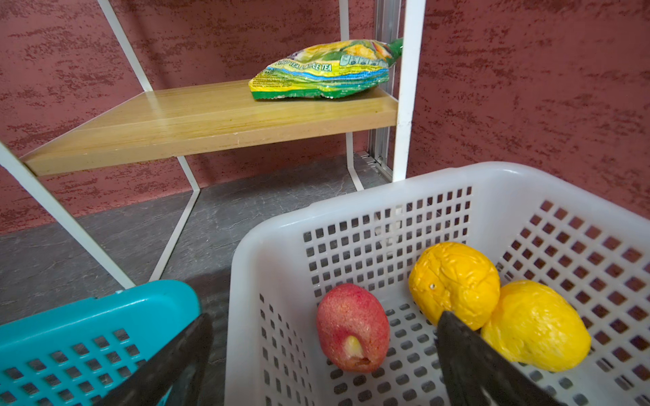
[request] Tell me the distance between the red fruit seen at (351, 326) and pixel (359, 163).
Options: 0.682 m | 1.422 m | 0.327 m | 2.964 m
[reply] 0.327 m
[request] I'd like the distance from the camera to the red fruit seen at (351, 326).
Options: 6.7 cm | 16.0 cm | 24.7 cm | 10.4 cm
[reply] 16.0 cm
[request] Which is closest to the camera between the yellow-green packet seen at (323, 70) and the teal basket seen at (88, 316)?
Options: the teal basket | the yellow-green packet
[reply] the teal basket
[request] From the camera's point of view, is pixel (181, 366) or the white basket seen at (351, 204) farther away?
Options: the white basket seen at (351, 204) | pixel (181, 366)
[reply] the white basket seen at (351, 204)
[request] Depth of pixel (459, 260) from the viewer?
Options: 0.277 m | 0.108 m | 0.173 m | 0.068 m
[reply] 0.173 m
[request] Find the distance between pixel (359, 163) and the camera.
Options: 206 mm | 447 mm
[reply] 447 mm
